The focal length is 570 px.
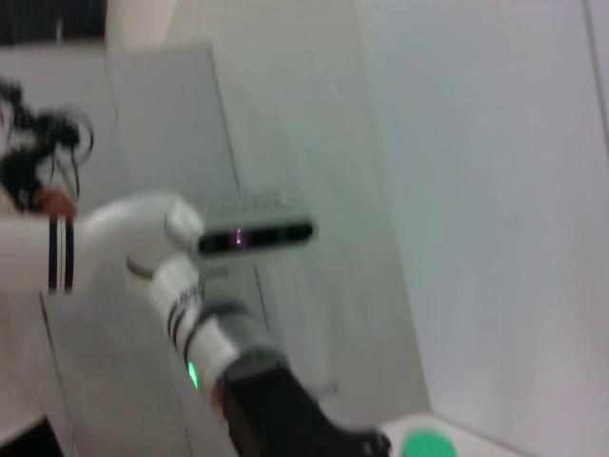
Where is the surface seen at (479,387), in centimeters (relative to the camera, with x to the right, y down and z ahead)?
(22.9, 21.6, 79.2)

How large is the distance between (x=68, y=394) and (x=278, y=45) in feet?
4.20

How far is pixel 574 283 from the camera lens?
60.3 centimetres

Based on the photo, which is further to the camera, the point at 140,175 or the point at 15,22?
the point at 15,22

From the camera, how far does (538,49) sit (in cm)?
59.5

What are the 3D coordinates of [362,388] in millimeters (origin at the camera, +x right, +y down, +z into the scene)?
(111, 346, 1258)

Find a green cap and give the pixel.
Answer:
[425, 446]

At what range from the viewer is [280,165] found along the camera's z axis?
149.6 cm

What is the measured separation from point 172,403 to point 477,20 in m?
1.64

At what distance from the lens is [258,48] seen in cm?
149.4

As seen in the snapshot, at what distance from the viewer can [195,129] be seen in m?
1.93

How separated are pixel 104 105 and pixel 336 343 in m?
1.11

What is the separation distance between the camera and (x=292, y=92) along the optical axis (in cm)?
133.5

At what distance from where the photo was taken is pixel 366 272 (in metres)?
1.14

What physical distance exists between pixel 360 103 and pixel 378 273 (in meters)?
0.32

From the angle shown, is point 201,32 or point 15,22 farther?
point 15,22

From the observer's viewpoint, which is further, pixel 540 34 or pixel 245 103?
pixel 245 103

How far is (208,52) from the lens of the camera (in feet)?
6.38
